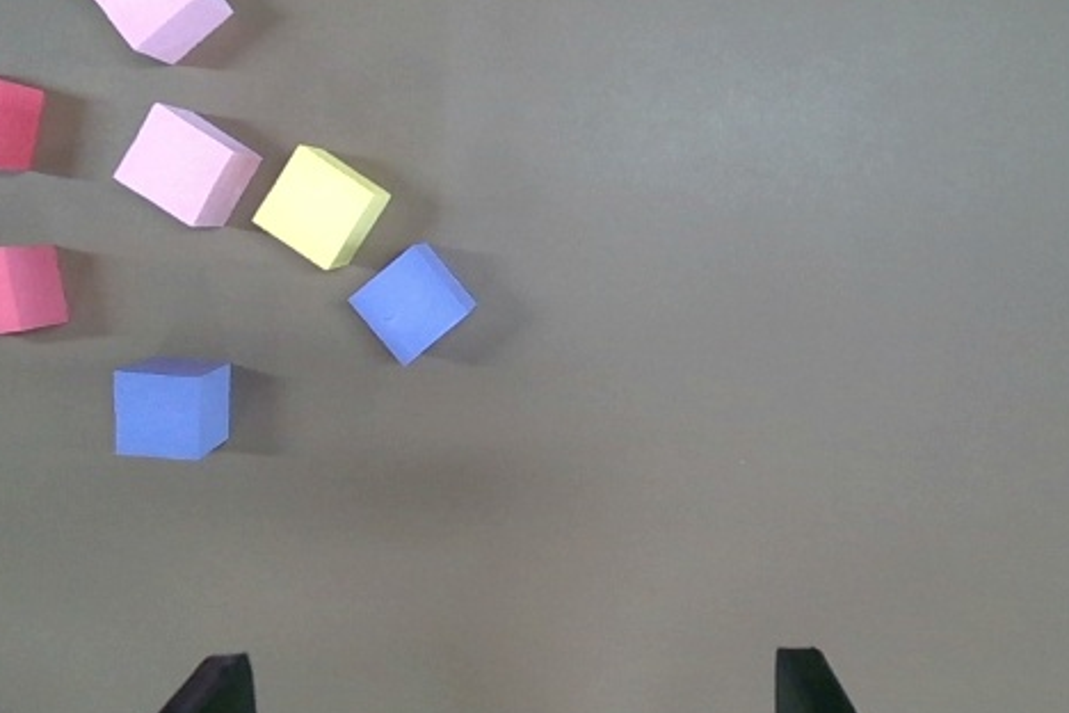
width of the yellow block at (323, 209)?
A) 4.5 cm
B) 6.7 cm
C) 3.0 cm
B
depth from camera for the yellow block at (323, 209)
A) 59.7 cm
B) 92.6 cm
A
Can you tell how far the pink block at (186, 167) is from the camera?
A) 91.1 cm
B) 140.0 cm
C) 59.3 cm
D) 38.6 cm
C
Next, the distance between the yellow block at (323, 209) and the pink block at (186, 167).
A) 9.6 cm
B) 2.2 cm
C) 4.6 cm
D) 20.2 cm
A
